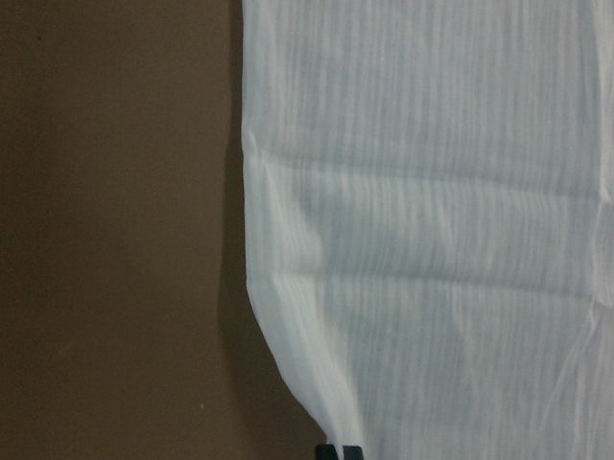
Q1. Next, the distance between the point at (344, 202) and the point at (414, 17). Use metres. A rough figure will do.
A1. 0.08 m

Q2. Tell me the distance from the viewpoint to the point at (276, 403). Use metres. A rough figure will do.
A2. 0.17 m

Q3. Find the distance between the point at (149, 163) and the camera. Use metres. A rough figure will do.
A3. 0.17 m

Q4. how far is the point at (593, 280) from the point at (276, 403) in real life
Use metres. A rough figure will do.
A4. 0.14 m

Q5. Give the 3D distance separating the point at (149, 163) and the point at (352, 114). Use metres. A rough figure will do.
A5. 0.08 m

